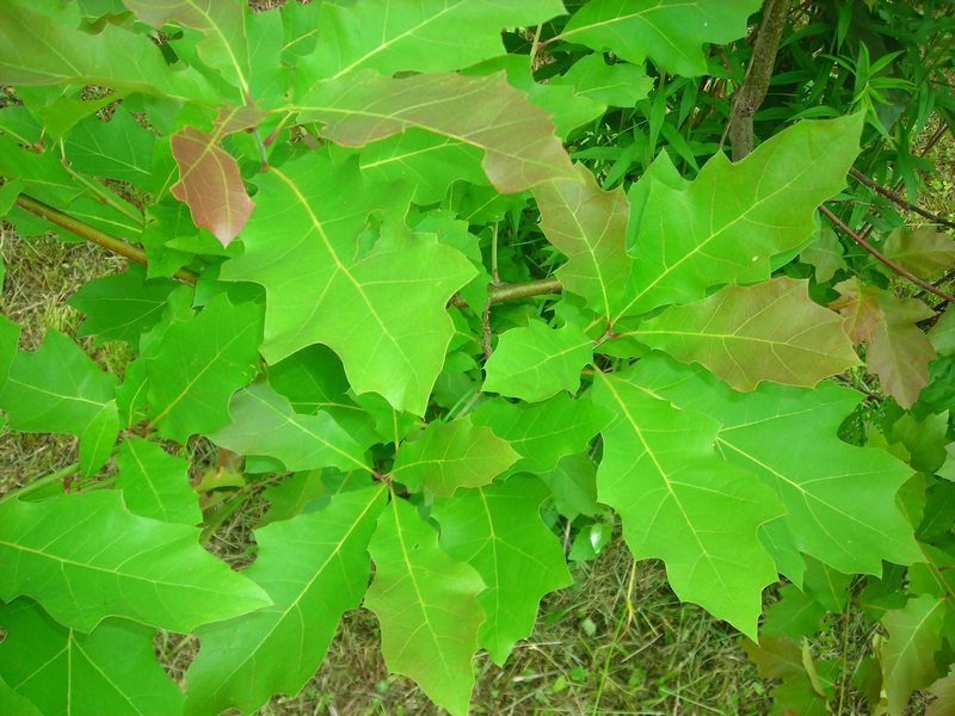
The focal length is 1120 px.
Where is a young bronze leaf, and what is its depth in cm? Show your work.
Location: (455, 119)
Edge pixels: (309, 91), (562, 148)
Size in pixels = √((562 − 309)² + (148 − 91)²) = 259 px
Real size ≈ 11.1 cm
Distance = focal length × real size ÷ size in pixels = 1120 × 11.1 ÷ 259 = 48.0 cm
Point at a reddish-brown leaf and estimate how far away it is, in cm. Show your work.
Location: (213, 176)
Edge pixels: (220, 112), (222, 245)
Size in pixels = √((222 − 220)² + (245 − 112)²) = 133 px
Real size ≈ 5.8 cm
Distance = focal length × real size ÷ size in pixels = 1120 × 5.8 ÷ 133 = 48.8 cm
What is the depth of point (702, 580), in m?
0.586
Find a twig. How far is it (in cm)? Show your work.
Location: (93, 235)
Edge pixels: (17, 199), (196, 281)
Size in pixels = √((196 − 17)² + (281 − 199)²) = 197 px
Real size ≈ 11.5 cm
Distance = focal length × real size ÷ size in pixels = 1120 × 11.5 ÷ 197 = 65.4 cm
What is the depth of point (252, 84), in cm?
55.5
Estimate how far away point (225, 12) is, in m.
0.533
